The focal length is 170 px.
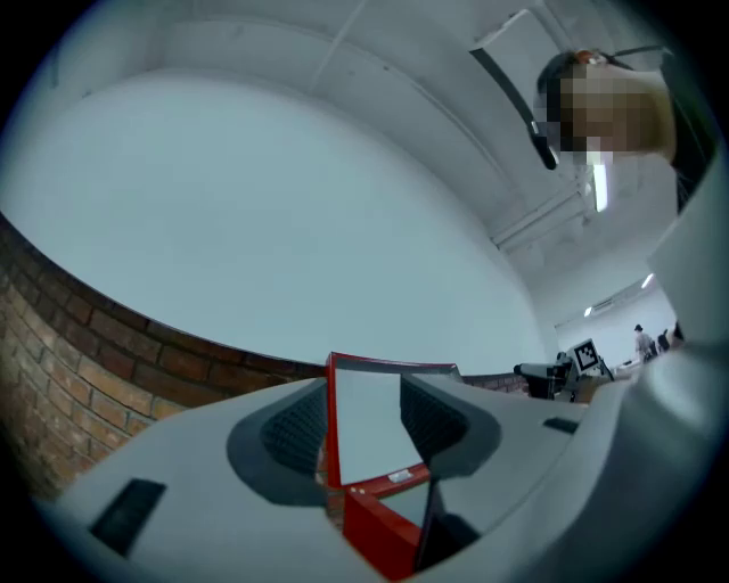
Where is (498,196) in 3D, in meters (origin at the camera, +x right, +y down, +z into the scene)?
(1.471, -1.054, 1.471)

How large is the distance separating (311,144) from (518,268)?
11.157ft

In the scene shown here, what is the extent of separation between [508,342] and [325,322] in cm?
108.4

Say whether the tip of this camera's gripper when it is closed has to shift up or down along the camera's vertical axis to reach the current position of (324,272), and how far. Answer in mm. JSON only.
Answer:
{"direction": "up", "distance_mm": 93}

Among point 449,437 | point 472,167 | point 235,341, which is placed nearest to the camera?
point 449,437

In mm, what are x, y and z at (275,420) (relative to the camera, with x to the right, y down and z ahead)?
(-41, 59, 62)

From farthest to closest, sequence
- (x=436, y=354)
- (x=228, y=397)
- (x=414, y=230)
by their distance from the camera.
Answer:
1. (x=414, y=230)
2. (x=436, y=354)
3. (x=228, y=397)

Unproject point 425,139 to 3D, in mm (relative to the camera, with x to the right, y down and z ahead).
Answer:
(517, -1305, 1139)

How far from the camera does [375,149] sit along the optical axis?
2.690 feet

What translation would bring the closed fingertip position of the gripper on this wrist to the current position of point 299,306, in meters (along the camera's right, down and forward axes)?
(-0.125, -0.026, 0.183)

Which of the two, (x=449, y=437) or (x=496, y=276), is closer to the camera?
(x=449, y=437)

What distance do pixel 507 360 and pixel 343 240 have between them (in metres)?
1.003

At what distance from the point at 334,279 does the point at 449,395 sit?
1.016 feet

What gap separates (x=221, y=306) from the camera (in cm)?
22.1

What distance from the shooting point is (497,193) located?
4.727 feet

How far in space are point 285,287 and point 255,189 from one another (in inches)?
10.10

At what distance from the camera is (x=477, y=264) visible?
3.103 feet

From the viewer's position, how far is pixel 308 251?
346mm

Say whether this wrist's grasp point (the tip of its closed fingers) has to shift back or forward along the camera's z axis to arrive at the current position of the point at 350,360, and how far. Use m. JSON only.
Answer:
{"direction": "forward", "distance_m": 0.178}

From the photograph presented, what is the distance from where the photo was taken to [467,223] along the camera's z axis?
122.7 centimetres

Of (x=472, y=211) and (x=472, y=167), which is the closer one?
(x=472, y=167)

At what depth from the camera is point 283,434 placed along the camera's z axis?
0.065 meters

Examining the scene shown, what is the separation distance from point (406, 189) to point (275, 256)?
2.479ft

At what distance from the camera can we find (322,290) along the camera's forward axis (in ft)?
1.082

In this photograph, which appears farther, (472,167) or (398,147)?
(472,167)

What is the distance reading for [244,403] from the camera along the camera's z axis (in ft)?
0.218

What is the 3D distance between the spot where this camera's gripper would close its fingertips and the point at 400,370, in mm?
271
